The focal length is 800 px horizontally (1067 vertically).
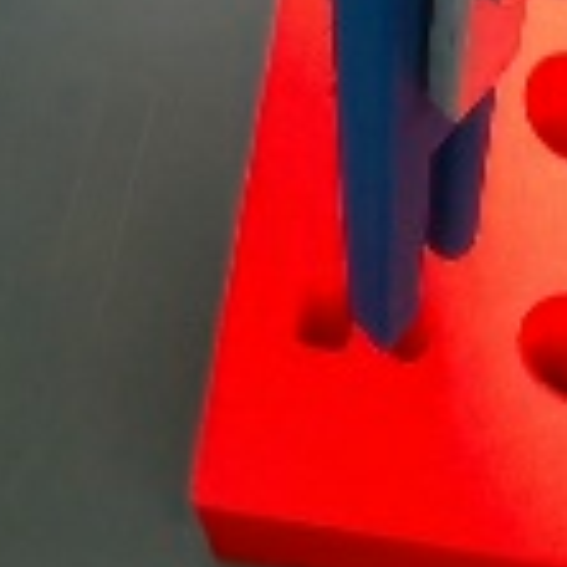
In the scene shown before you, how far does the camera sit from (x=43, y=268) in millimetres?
312

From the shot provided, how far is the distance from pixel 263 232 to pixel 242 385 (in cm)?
3.9

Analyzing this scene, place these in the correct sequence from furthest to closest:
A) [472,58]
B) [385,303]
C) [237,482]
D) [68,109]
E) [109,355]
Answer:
[68,109], [109,355], [237,482], [385,303], [472,58]

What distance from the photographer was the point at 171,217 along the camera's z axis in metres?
0.316

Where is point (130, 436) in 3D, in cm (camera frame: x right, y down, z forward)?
(-5.2, 3.9, 28.8)

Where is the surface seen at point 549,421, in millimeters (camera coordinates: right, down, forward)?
(77, 30, 229)

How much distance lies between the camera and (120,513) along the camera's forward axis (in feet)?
0.914

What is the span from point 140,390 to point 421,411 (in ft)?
0.355

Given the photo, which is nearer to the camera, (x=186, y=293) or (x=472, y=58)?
(x=472, y=58)

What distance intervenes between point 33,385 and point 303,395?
111mm

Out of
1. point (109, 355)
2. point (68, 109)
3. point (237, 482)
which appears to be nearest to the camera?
point (237, 482)

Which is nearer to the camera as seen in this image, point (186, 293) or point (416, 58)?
point (416, 58)

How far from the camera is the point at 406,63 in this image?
0.431ft

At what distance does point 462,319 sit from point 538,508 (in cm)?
4.7

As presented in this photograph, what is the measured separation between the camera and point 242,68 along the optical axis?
339 millimetres

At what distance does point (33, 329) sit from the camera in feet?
0.996

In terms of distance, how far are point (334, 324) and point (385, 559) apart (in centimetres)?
5.7

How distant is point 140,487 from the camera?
11.08 inches

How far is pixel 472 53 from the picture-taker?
12.7 cm

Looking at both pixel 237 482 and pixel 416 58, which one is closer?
pixel 416 58

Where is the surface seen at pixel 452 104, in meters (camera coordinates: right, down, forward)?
(0.029, -0.023, 0.133)

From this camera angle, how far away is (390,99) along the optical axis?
0.135 m

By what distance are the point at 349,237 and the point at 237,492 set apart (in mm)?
81
